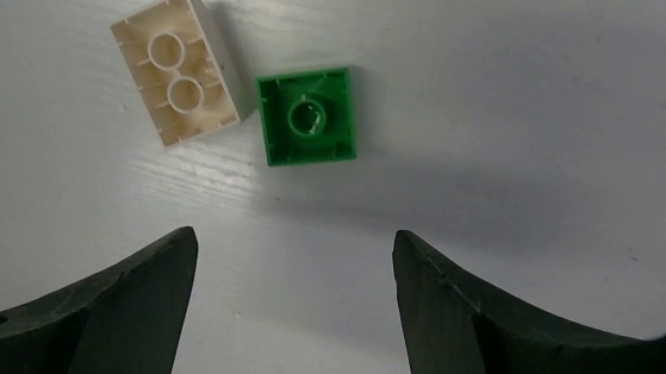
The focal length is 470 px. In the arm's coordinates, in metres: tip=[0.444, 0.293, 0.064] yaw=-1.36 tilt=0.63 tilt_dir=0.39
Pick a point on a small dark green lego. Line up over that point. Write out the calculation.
Small dark green lego: at (306, 111)
Going straight down, the gripper lands at: (311, 200)
Offset right in the image ≈ 0.001 m
Offset up in the image ≈ 0.038 m
Image right, in the arm's axes = (cos(yaw), sin(yaw)) = (cos(-1.36), sin(-1.36)) = (0.209, -0.978)
Image up, in the arm's axes = (-sin(yaw), cos(yaw)) = (0.978, 0.209)
Move = offset right * image right + offset up * image up = 0.001 * (0.209, -0.978) + 0.038 * (0.978, 0.209) = (0.037, 0.007) m
New position = tip + move = (0.444, 0.293) + (0.037, 0.007) = (0.481, 0.300) m
Distance to move = sqrt(0.037^2 + 0.007^2) = 0.038 m
Lined up before the move (within 0.02 m)? 0.038 >= 0.02, so no
